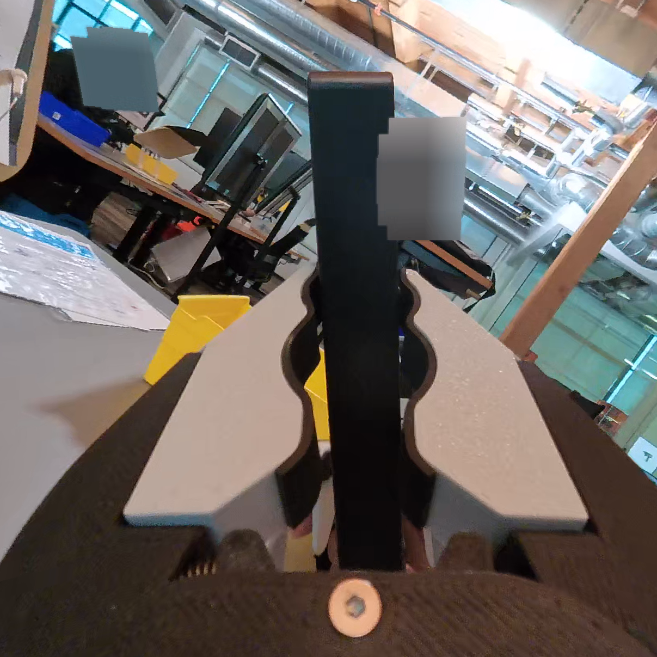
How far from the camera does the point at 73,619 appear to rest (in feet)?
0.186

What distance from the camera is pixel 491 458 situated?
0.232 feet

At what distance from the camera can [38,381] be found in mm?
400

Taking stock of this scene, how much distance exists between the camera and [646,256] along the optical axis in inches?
141.60

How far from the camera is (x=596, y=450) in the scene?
7.1 cm

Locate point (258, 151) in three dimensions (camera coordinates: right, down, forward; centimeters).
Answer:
(-20.2, -54.4, 133.8)

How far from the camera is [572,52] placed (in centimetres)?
224.5

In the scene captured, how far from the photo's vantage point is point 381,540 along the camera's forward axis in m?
0.136

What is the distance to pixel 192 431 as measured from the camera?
79 millimetres

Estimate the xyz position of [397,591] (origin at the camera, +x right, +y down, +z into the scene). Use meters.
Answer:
(0.009, 0.031, 0.053)

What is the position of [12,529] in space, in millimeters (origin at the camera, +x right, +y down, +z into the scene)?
(-175, 113, 270)

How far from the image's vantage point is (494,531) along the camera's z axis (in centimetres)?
6.3
